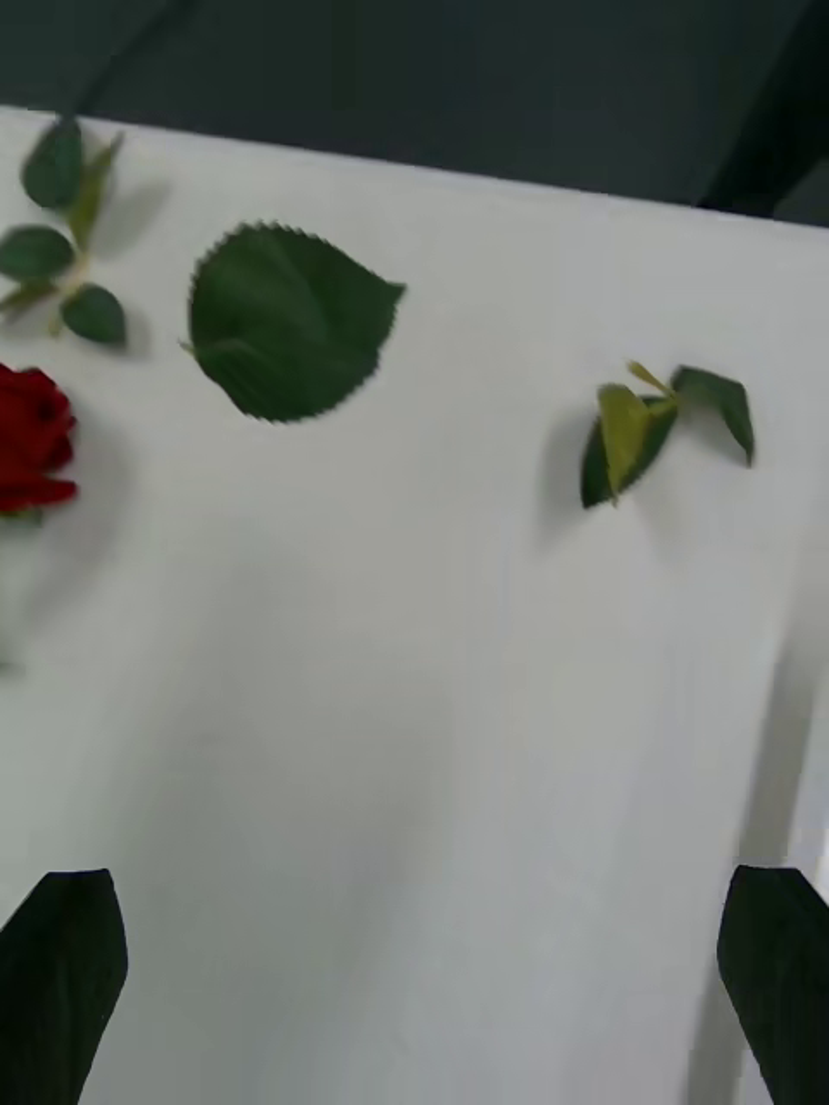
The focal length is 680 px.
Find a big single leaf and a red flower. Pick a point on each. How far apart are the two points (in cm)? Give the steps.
Big single leaf: pixel (287, 320), depth ≈ 31.2 cm
Red flower: pixel (28, 441), depth ≈ 30.5 cm
Difference in the image plane ≈ 12.9 cm
Depth difference = 31.2 - 30.5 = 0.7 cm
Distance = √(difference in the image plane² + depth difference²) = √(12.9² + 0.7²) = 12.9 cm
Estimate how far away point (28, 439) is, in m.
0.305
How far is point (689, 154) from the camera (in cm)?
111.6
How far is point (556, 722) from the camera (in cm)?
28.5
